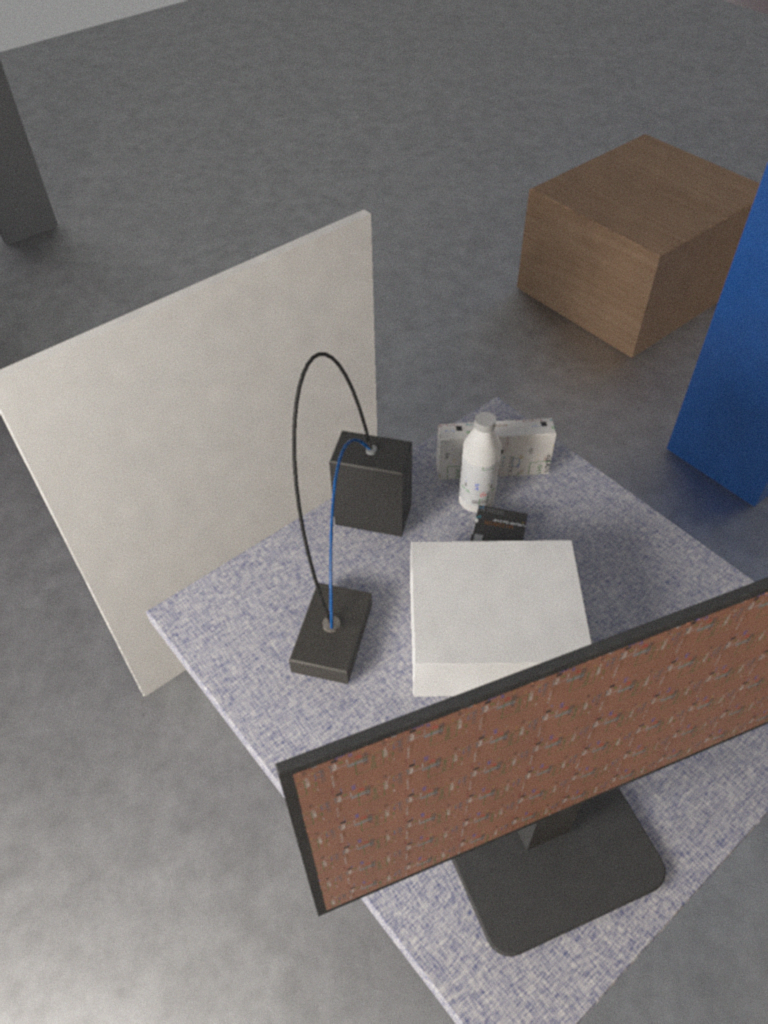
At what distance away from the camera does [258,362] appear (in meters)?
1.52

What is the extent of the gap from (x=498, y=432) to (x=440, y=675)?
414 millimetres

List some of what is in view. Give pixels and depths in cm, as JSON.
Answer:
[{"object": "bottle", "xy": [480, 464], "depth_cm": 118.6}]

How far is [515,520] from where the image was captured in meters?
1.22

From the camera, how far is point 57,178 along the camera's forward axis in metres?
3.54

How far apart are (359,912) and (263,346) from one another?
1.12 meters

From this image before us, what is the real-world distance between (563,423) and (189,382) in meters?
1.39

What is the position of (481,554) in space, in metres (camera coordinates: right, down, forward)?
(0.133, 0.058, 1.110)

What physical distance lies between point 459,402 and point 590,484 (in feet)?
4.30

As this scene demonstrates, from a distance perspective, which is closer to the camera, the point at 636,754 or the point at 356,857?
the point at 356,857

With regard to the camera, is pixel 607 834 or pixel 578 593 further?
pixel 578 593

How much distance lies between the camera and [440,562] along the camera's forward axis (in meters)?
1.10

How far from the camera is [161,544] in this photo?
1644 millimetres

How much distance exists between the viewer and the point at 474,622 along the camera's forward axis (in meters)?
1.04

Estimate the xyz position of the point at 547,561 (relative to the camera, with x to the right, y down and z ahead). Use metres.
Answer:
(0.221, 0.067, 1.100)

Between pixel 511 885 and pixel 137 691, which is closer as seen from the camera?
pixel 511 885

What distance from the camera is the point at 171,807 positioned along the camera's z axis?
1.75m

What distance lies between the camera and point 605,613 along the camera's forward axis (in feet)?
3.75
